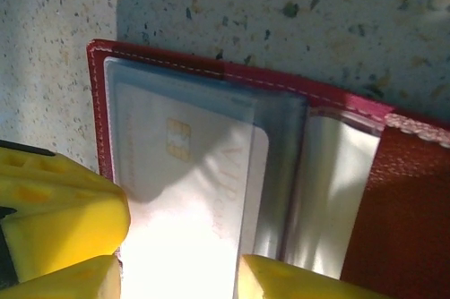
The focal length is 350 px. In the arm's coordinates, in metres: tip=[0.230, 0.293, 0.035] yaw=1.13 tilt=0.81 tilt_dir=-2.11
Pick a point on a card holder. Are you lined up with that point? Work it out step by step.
Card holder: pixel (402, 246)
Going straight down, the gripper lands at: (209, 251)
Error right in the picture ≈ 0.043 m
Error up in the picture ≈ 0.021 m
Picture right, in the arm's axes = (cos(yaw), sin(yaw)) = (cos(1.13), sin(1.13)) = (0.427, 0.904)
Picture up, in the arm's axes = (-sin(yaw), cos(yaw)) = (-0.904, 0.427)
Move = error right × picture right + error up × picture up = 0.043 × (0.427, 0.904) + 0.021 × (-0.904, 0.427) = (-0.001, 0.048) m
Goal = tip + move = (0.230, 0.293) + (-0.001, 0.048) = (0.229, 0.341) m
Length of the move = √((-0.001)² + 0.048²) = 0.048 m
Lined up (within 0.02 m)? 0.048 ≥ 0.02, so no
